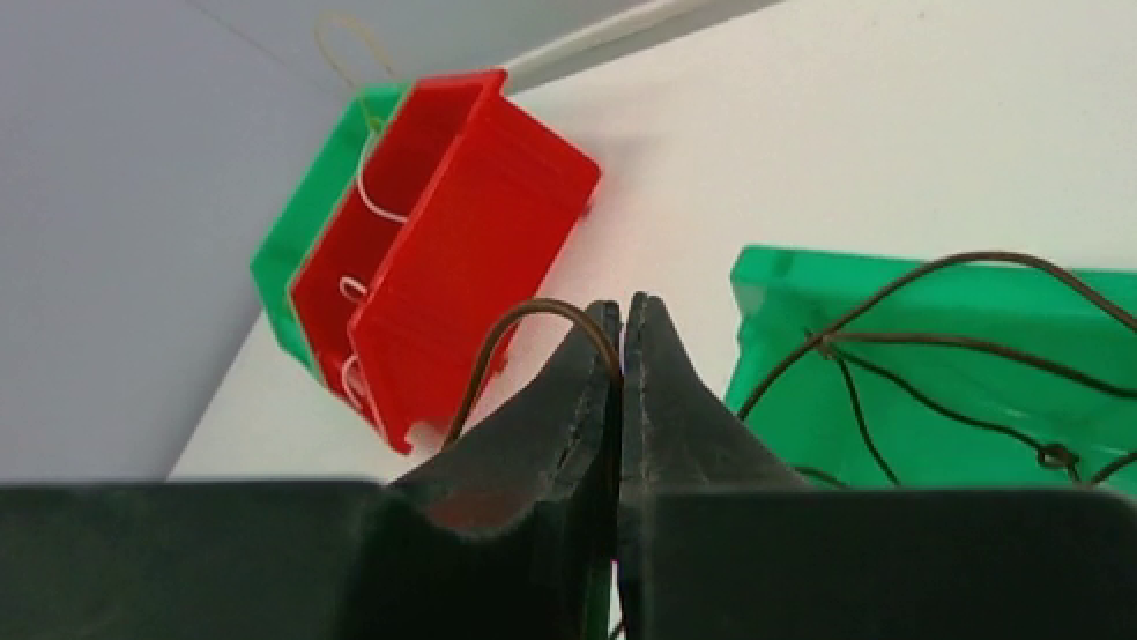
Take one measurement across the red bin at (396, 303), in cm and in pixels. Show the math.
Actual span ≈ 17.2 cm
Edges: (337, 393), (523, 115)
Span in pixels = √((523 − 337)² + (393 − 115)²) = 334 px
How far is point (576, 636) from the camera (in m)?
0.060
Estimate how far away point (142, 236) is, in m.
0.775
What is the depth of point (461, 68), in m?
0.750
